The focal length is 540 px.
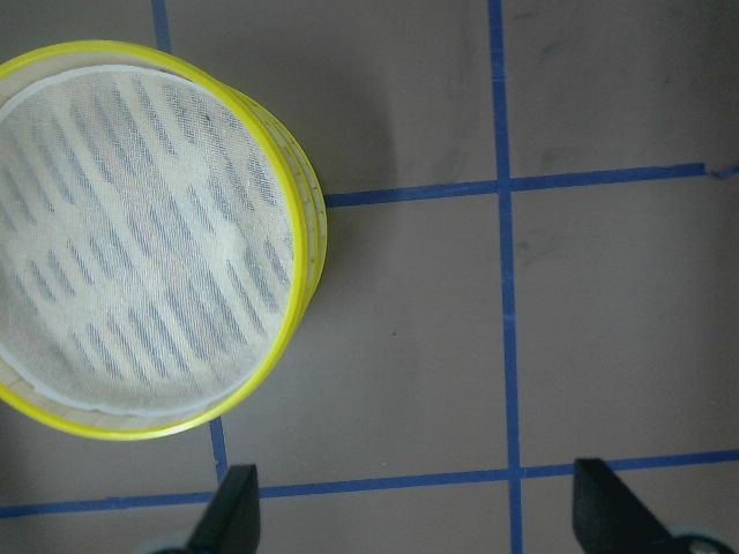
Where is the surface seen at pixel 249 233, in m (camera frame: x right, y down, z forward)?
(-0.075, -0.027, 0.329)

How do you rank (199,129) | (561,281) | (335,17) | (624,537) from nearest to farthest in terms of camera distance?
(624,537), (199,129), (335,17), (561,281)

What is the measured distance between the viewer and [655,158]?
0.401m

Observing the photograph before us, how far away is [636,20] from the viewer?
38.3 cm

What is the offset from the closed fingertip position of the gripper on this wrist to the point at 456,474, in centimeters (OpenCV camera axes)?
(5.9, 10.8, 28.8)

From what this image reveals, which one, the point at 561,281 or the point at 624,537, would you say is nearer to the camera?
the point at 624,537

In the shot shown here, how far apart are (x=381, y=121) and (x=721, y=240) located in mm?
276

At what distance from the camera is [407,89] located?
391 millimetres

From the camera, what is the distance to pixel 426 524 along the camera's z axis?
457 millimetres

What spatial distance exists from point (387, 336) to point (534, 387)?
12.6cm

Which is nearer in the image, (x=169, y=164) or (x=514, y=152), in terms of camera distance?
(x=169, y=164)

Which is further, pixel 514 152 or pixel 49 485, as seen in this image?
pixel 49 485

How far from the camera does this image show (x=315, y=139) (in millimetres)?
398

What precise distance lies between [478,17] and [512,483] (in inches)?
14.41

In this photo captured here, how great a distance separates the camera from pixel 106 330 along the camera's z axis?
339 mm

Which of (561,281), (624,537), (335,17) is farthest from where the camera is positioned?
(561,281)

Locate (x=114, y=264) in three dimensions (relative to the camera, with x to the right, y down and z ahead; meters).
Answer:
(-0.160, -0.008, 0.334)

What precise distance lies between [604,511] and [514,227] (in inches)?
12.01

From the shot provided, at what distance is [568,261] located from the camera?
415 mm

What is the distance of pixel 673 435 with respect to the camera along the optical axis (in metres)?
0.442

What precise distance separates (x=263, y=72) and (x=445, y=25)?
0.134m

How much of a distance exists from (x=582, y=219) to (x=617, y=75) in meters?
0.106

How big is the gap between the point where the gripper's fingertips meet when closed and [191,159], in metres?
0.236

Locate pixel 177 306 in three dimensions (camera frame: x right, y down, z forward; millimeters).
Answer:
(-123, 19, 340)

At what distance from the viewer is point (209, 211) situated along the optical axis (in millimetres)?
329

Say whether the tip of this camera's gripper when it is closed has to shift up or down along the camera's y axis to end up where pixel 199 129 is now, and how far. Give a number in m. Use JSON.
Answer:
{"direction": "up", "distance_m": 0.143}

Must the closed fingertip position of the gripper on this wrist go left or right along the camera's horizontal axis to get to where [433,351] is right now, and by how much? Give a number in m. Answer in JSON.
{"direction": "right", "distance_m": 0.037}
